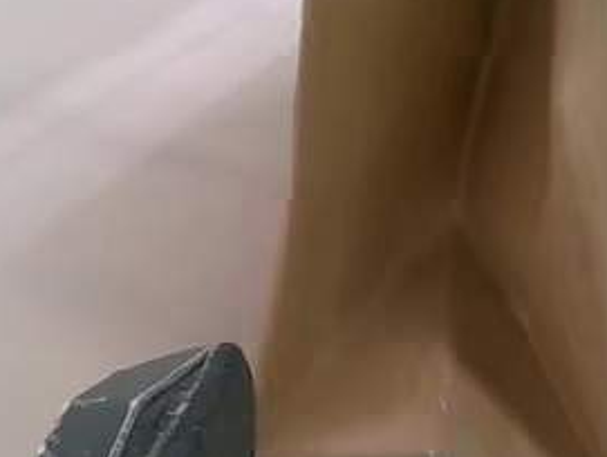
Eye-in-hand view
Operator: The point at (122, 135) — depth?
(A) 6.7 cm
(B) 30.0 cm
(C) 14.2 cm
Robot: B
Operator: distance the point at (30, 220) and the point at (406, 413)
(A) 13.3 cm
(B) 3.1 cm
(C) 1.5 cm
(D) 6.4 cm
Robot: A
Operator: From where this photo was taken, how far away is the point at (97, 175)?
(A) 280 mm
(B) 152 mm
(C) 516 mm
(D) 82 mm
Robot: A
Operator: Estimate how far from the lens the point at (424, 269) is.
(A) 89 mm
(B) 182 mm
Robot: B
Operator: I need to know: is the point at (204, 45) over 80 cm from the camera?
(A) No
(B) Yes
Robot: A
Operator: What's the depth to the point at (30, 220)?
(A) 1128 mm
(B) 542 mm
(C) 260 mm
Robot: C
